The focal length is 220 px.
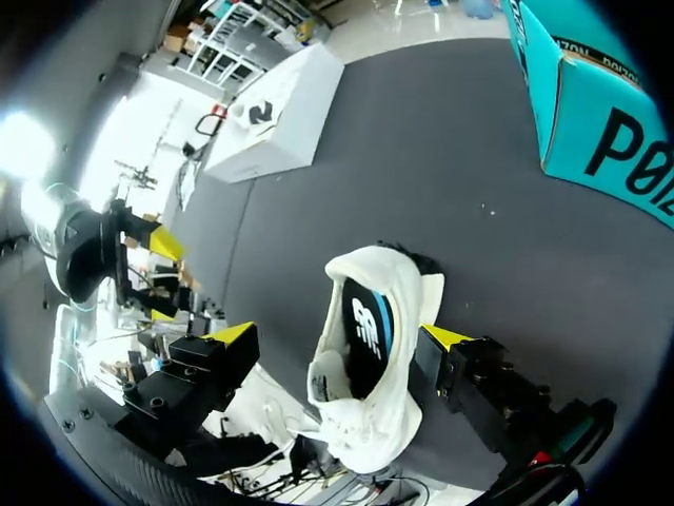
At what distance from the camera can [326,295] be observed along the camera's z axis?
0.313 m

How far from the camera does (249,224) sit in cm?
49.3

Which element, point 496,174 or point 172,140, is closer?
point 496,174

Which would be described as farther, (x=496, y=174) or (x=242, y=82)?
(x=242, y=82)

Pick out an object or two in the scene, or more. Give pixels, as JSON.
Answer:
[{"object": "sneaker", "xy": [369, 369]}]

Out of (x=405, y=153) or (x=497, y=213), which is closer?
(x=497, y=213)

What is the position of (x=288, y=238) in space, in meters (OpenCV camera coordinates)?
(-0.090, -0.017, 0.390)

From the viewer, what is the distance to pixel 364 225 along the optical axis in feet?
0.968

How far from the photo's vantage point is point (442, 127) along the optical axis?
242 mm

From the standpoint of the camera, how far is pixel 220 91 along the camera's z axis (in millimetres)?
3501

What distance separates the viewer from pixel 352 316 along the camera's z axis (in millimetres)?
192

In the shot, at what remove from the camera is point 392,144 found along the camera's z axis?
0.289 metres

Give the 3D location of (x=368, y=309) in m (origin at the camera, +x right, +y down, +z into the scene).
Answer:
(0.024, 0.049, 0.175)

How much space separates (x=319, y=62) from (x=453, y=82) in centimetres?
27.4

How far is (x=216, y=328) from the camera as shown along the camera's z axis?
1579 millimetres

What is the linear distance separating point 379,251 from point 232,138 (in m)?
0.652

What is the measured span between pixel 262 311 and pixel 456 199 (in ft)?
1.239

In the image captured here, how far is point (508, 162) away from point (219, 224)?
0.709m
